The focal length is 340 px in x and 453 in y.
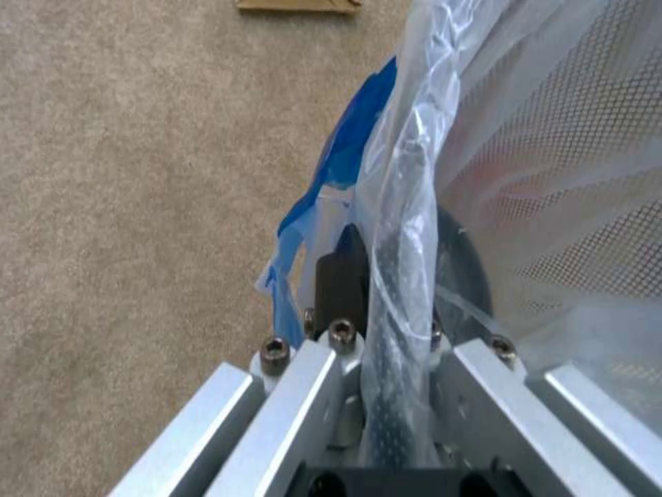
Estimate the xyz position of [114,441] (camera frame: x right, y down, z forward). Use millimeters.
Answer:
(-220, 146, 340)

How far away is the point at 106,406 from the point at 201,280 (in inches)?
5.32

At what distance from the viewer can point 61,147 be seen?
1.289 feet

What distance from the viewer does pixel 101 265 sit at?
0.375 m

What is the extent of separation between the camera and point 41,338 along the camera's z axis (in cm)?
34.2

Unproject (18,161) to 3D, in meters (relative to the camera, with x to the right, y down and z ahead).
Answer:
(-0.350, -0.075, 0.376)

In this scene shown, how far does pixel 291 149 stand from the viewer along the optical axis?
48.6 cm

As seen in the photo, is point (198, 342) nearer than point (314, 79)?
Yes

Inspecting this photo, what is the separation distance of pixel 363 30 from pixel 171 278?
0.436 meters

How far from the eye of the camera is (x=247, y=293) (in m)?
0.417

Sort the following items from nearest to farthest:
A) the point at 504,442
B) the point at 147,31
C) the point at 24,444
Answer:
the point at 504,442
the point at 24,444
the point at 147,31

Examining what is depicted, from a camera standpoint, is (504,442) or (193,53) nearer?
(504,442)

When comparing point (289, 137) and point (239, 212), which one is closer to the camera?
point (239, 212)

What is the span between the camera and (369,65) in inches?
22.33

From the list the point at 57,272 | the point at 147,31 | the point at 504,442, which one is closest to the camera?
the point at 504,442

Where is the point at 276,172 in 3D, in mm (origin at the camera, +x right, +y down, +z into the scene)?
(-74, -82, 471)

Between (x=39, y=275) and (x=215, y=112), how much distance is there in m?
0.248

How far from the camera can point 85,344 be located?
1.156 ft

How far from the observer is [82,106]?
41.2 cm

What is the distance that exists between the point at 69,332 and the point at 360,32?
0.527m

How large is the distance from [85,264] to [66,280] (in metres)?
0.021

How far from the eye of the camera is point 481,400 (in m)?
0.079

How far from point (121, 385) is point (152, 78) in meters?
0.297
